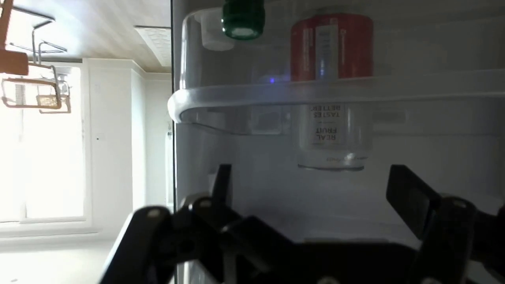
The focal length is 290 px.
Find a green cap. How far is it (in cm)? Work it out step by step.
Pixel: (242, 20)
Opposite edges: (221, 19), (264, 19)
Apparent size = 264 - 221 = 43 px
True size ≈ 2.6 cm
Depth = focal length · true size / apparent size = 290 · 2.6 / 43 = 17.5 cm
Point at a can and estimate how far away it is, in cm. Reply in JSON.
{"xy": [332, 34], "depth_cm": 22.5}
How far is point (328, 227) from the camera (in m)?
0.292
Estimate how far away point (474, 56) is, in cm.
25.5
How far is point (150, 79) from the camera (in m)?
4.187
